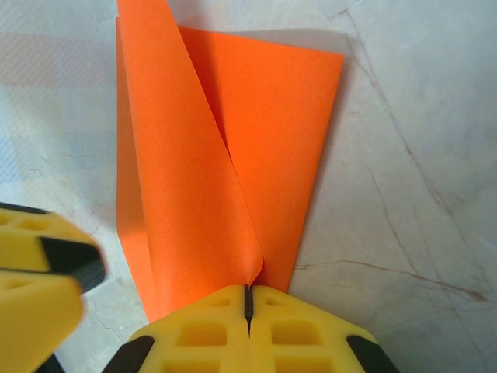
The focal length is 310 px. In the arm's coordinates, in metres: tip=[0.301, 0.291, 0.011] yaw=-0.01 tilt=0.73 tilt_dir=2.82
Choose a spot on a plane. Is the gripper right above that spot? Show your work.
Plane: at (287, 132)
Going straight down, the gripper lands at: (255, 298)
Error right in the image ≈ 0.013 m
Error up in the image ≈ 0.052 m
Image right, in the arm's axes = (cos(yaw), sin(yaw)) = (cos(-0.01), sin(-0.01)) = (1.000, -0.010)
Image up, in the arm's axes = (-sin(yaw), cos(yaw)) = (0.010, 1.000)
Move = error right × image right + error up × image up = 0.013 × (1.000, -0.010) + 0.052 × (0.010, 1.000) = (0.014, 0.052) m
New position = tip + move = (0.301, 0.291) + (0.014, 0.052) = (0.315, 0.343) m
Length of the move = √(0.014² + 0.052²) = 0.054 m
Lined up (within 0.02 m)? 0.054 ≥ 0.02, so no
